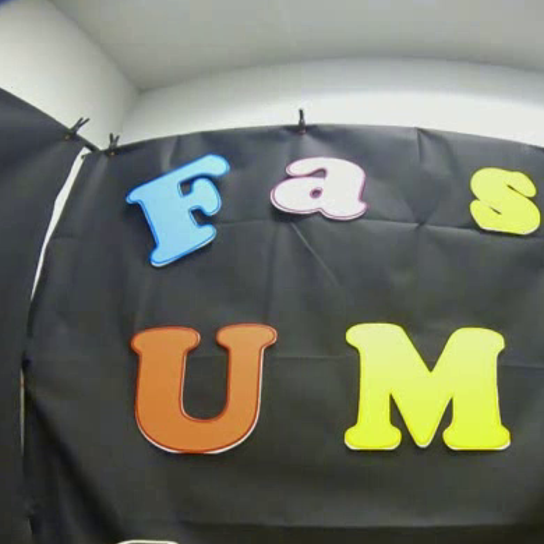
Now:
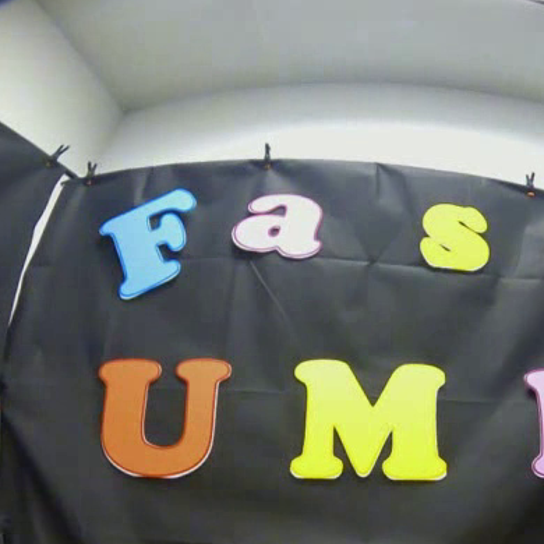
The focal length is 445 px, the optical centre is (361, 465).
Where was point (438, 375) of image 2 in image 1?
[497, 340]
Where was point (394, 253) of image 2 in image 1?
[443, 215]
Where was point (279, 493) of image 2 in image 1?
[333, 466]
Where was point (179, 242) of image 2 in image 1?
[213, 206]
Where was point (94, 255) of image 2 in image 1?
[121, 224]
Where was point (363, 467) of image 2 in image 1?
[422, 437]
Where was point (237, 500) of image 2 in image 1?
[288, 475]
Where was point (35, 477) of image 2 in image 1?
[64, 458]
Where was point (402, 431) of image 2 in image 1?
[462, 398]
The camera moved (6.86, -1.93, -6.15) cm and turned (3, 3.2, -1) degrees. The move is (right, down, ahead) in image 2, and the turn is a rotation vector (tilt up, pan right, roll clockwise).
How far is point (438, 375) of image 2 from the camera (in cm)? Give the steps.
Match in image 1: (497, 340)
Lens distortion: too large to triangulate
Depth by eye ≈ 94.3 cm
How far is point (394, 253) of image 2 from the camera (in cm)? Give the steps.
Match in image 1: (443, 215)
Lens distortion: too large to triangulate
Depth by eye ≈ 96.1 cm
